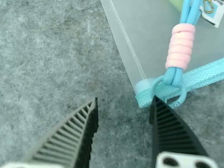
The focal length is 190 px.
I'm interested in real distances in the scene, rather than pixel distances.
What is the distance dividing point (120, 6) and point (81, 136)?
0.130m

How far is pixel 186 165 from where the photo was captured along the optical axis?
0.073 m

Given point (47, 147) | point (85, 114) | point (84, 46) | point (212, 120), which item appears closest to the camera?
point (47, 147)

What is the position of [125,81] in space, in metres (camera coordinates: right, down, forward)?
(0.011, -0.002, 0.158)

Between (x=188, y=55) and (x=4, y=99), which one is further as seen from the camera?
(x=4, y=99)

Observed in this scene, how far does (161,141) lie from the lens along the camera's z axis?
0.092 metres

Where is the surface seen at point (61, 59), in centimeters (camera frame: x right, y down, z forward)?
(-4.4, -2.2, 16.8)

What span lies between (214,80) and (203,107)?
2.3 cm

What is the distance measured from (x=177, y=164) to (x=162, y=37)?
117 mm

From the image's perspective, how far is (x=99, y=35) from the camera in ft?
0.563

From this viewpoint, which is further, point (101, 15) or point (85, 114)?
point (101, 15)

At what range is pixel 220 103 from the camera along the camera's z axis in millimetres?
147

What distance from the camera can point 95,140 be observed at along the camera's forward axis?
149mm

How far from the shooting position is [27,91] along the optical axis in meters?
0.163

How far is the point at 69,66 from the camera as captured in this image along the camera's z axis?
0.166 meters

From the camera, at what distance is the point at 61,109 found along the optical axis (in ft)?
0.514

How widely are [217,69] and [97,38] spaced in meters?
0.102

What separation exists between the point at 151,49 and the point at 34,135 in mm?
119

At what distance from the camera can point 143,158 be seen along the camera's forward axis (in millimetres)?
142

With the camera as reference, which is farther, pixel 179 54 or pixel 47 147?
pixel 179 54

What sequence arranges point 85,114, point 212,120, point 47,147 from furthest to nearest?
point 212,120, point 85,114, point 47,147

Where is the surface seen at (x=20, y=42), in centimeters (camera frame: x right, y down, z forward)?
(-8.4, -3.8, 17.7)

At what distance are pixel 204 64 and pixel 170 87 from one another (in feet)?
0.146
